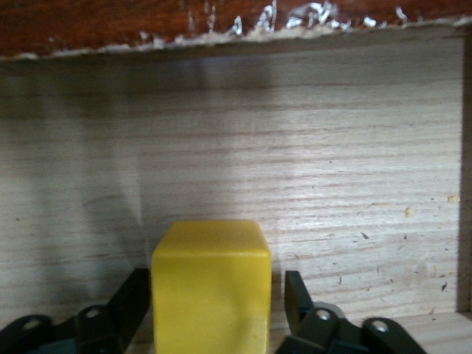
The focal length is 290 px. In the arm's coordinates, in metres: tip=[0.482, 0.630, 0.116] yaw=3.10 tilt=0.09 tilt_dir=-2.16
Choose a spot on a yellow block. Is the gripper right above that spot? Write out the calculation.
Yellow block: at (210, 273)
Going straight down, the gripper lands at: (219, 282)
Error right in the image ~ -0.003 m
Error up in the image ~ 0.024 m
Image right, in the arm's axes = (cos(yaw), sin(yaw)) = (cos(3.10), sin(3.10)) = (-0.999, 0.042)
Image up, in the arm's axes = (-sin(yaw), cos(yaw)) = (-0.042, -0.999)
Move = error right * image right + error up * image up = -0.003 * (-0.999, 0.042) + 0.024 * (-0.042, -0.999) = (0.002, -0.024) m
Target = tip + move = (0.482, 0.630) + (0.002, -0.024) = (0.484, 0.606) m
Length of the move = sqrt(0.002**2 + (-0.024)**2) = 0.024 m
Lined up (within 0.02 m)? 0.024 >= 0.02, so no
